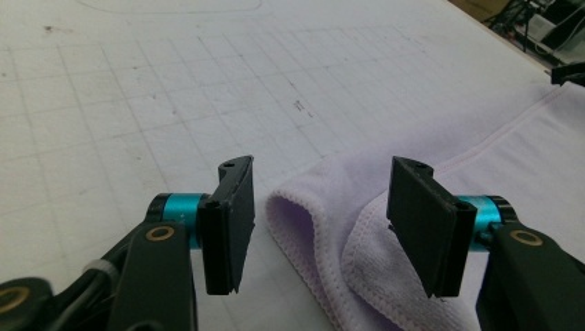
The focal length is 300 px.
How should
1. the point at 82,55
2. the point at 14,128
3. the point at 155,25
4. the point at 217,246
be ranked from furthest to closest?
the point at 155,25, the point at 82,55, the point at 14,128, the point at 217,246

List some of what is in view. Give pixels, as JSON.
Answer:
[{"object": "towel", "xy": [331, 228]}]

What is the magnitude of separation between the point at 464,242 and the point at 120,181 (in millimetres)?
123

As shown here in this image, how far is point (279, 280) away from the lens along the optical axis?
11.6 centimetres

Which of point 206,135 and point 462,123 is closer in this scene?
point 206,135

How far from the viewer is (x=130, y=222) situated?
113 mm

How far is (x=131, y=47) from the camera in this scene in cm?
17.6

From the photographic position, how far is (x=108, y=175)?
12.2cm

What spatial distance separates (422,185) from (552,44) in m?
3.489

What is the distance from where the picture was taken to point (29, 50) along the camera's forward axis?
15.1 centimetres

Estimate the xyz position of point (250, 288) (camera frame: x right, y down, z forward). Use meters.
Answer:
(-0.016, 0.046, 0.111)

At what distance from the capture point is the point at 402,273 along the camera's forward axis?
102 millimetres

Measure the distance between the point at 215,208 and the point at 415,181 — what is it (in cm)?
5.6

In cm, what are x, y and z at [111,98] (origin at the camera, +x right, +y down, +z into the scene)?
(-9.0, -3.3, 14.7)

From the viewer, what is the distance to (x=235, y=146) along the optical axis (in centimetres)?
15.2

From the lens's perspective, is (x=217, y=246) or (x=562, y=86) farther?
(x=562, y=86)

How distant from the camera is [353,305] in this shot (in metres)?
0.094

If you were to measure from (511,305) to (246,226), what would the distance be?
0.065 meters
